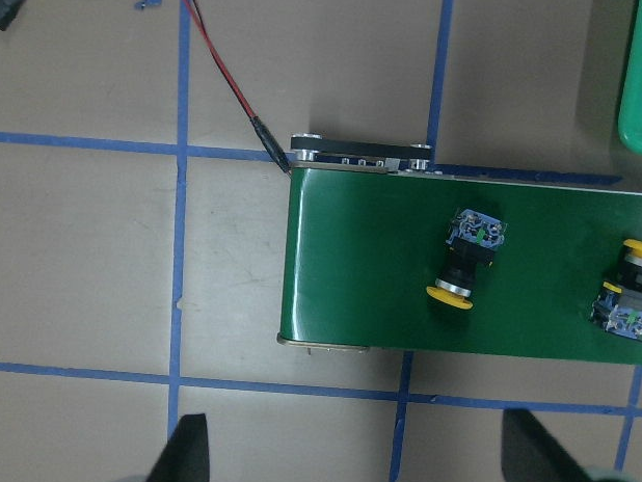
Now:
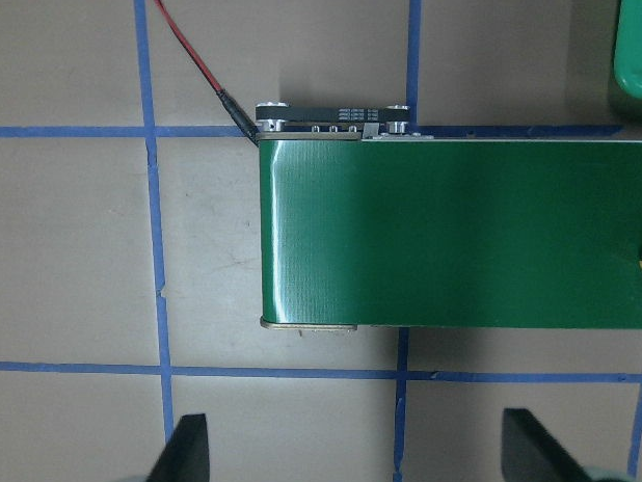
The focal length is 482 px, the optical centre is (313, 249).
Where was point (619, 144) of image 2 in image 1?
[620, 196]
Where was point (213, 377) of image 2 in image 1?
[220, 389]
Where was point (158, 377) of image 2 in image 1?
[166, 387]
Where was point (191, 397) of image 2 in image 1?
[197, 408]
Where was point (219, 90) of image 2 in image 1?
[253, 117]
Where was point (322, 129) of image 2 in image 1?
[351, 161]
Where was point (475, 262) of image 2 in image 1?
[484, 294]
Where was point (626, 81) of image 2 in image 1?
[628, 138]
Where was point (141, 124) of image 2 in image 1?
[175, 142]
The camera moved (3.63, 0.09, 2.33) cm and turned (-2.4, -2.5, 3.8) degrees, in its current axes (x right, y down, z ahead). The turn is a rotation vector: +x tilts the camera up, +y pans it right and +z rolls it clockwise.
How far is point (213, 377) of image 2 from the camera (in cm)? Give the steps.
In image 1: (220, 389)
Lens distortion: small
With the camera's turn undone = (220, 389) rotated by (2.4, 2.5, -3.8) degrees = (251, 372)
Shift in x = 251 - 213 = 38 px
Pixels from centre = 251 - 313 = -62 px
Depth = (focal length * move right - pixels from centre * move ahead) / shift = (482 * 3.63 - (-62) * 2.33) / 38 = (1749.66 - (-144.46)) / 38 = 1894.12 / 38 = 49.8 cm
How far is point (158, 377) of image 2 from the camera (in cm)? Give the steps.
In image 1: (166, 387)
Lens distortion: small
With the camera's turn undone = (166, 387) rotated by (2.4, 2.5, -3.8) degrees = (199, 372)
Shift in x = 199 - 158 = 41 px
Pixels from centre = 199 - 313 = -114 px
Depth = (focal length * move right - pixels from centre * move ahead) / shift = (482 * 3.63 - (-114) * 2.33) / 41 = (1749.66 - (-265.62)) / 41 = 2015.28 / 41 = 49.2 cm
